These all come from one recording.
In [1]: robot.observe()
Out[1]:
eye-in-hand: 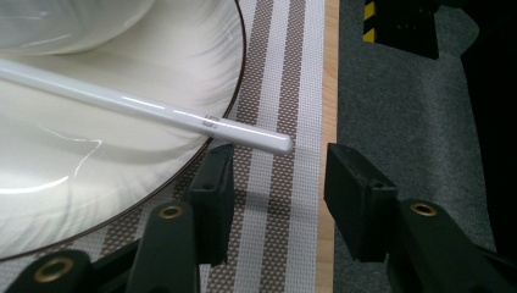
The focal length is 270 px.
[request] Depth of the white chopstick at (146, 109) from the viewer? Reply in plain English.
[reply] It's 11.8 centimetres away.
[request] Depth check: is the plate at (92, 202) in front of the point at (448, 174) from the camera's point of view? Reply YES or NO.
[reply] YES.
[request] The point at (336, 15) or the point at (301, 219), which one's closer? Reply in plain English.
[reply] I'd say the point at (301, 219).
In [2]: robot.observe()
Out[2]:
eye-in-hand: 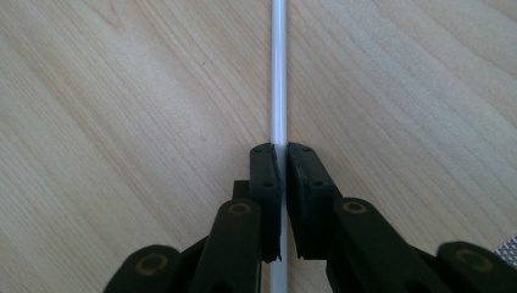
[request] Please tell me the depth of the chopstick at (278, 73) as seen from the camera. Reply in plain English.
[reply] It's 10.5 centimetres away.
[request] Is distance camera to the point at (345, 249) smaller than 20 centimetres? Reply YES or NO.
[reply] YES.
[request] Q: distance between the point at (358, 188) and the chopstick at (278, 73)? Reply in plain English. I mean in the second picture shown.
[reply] Looks like 5.7 centimetres.
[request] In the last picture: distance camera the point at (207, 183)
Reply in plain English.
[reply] Approximately 11.3 centimetres.
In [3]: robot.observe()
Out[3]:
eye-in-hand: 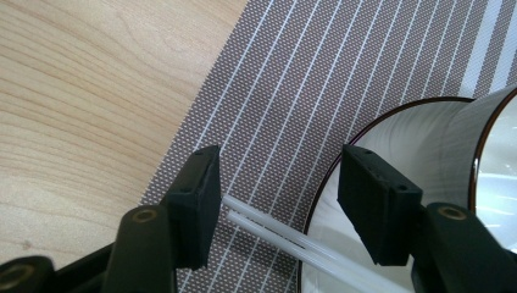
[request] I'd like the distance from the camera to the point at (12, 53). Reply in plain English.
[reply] Estimated at 12.8 centimetres.
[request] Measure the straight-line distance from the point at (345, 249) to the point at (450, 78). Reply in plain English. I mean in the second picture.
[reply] Close to 8.4 centimetres.
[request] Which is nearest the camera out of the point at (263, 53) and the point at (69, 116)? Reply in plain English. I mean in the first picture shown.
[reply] That would be the point at (69, 116).
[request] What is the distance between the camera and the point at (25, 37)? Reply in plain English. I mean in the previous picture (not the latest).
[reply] About 11.4 centimetres from the camera.
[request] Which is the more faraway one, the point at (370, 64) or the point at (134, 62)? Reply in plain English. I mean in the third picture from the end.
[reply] Looks like the point at (370, 64).
